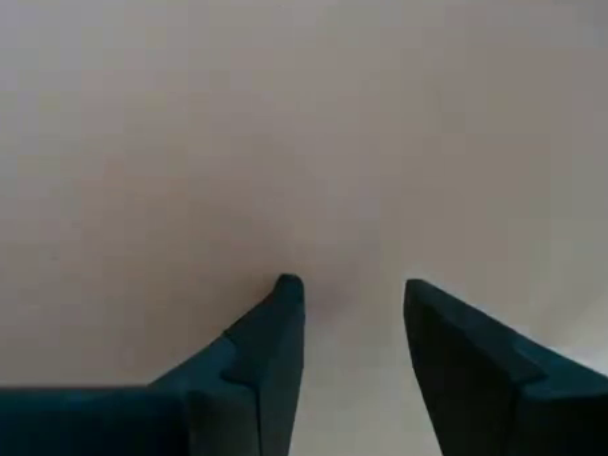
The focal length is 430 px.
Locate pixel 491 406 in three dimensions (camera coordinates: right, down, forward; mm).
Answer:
(28, 27, 64)

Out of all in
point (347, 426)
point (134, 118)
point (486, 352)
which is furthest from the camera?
point (347, 426)

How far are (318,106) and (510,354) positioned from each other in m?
0.064

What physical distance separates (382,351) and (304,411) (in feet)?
0.083

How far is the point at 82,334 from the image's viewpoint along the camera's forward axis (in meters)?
0.096

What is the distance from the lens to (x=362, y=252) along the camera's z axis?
0.108 meters

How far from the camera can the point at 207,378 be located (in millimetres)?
60

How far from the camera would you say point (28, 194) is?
0.085m

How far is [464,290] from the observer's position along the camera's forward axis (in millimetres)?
119

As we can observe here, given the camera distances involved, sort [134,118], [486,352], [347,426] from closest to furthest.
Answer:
[486,352]
[134,118]
[347,426]

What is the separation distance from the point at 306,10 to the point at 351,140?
0.030 m

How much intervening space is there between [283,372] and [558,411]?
4.2cm

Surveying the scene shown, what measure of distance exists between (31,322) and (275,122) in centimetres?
6.7

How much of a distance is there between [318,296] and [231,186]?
3.4cm

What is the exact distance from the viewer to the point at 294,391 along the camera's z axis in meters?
0.087

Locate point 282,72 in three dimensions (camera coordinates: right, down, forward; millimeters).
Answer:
(-5, -34, 95)

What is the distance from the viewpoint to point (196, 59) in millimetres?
89

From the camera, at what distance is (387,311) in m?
0.113

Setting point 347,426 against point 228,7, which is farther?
point 347,426

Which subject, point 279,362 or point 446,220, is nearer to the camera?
point 279,362

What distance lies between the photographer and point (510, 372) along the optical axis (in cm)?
6.1

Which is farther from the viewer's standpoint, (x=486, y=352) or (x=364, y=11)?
(x=364, y=11)

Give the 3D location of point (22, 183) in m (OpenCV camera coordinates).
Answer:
(-0.054, -0.009, 0.084)
